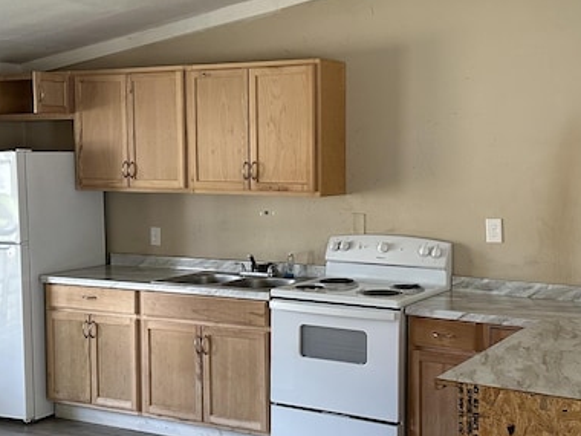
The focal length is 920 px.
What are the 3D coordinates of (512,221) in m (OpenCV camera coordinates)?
(1.08, 0.01, 4.44)

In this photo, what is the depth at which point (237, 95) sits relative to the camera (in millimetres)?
4904

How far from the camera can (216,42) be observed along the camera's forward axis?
5.28 metres

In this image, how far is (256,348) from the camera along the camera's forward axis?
4.69 m

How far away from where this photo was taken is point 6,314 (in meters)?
5.35

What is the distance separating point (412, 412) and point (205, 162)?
69.9 inches

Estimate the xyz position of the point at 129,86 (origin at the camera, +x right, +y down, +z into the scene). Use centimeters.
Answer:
(-92, -75, 528)

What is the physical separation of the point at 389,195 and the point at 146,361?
1.61 m

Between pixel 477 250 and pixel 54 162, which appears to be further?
pixel 54 162

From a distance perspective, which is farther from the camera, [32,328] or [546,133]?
[32,328]

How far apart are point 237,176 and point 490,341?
66.0 inches

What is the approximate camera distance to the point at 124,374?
5152 millimetres

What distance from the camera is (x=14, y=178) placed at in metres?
5.24

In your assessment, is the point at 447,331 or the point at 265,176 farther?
the point at 265,176

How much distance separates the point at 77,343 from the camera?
5318 mm

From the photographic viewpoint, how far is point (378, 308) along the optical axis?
4.17 meters

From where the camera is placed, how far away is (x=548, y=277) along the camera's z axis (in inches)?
172

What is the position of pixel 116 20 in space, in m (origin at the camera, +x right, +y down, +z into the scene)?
(-0.96, -1.09, 5.14)

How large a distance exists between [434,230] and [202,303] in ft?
4.15

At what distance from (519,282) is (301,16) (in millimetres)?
1831

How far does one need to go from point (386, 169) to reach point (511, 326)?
1233 mm
